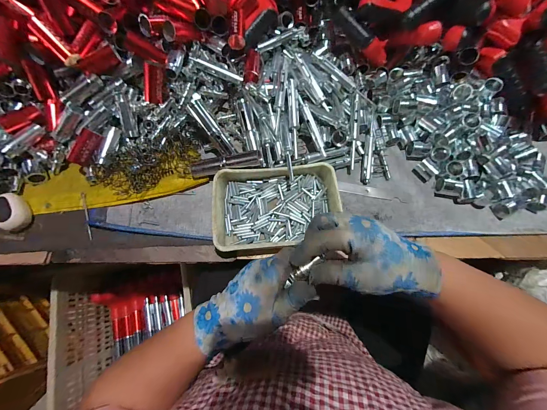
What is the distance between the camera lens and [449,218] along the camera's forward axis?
42.6 cm

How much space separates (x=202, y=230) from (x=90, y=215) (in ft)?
0.631

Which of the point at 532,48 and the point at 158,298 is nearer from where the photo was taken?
the point at 532,48

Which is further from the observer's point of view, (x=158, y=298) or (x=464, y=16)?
(x=158, y=298)

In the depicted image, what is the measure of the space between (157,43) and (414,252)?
501 millimetres

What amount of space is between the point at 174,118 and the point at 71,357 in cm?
73.8

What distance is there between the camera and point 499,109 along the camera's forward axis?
1.472 feet

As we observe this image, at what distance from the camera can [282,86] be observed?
44.5 centimetres

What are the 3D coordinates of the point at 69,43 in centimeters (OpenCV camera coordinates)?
(-33.9, -26.9, 40.8)

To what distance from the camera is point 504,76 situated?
44.3 cm

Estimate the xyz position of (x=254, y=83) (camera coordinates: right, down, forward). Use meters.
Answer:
(-0.034, -0.219, 0.441)

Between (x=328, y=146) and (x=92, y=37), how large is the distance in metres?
0.459

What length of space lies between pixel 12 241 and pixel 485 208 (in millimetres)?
820

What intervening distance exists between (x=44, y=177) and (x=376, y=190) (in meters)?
0.595

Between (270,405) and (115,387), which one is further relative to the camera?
(115,387)

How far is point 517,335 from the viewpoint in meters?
0.263

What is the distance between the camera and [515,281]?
475 millimetres

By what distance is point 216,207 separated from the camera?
1.281 ft

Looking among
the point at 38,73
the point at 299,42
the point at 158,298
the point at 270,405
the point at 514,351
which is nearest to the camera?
the point at 270,405

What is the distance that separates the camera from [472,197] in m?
0.423

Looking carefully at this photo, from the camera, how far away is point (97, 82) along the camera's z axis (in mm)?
417

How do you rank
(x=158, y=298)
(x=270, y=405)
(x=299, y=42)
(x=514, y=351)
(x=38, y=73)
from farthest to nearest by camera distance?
(x=158, y=298) → (x=299, y=42) → (x=38, y=73) → (x=514, y=351) → (x=270, y=405)

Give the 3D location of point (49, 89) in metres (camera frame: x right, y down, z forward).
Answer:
(-0.395, -0.203, 0.432)
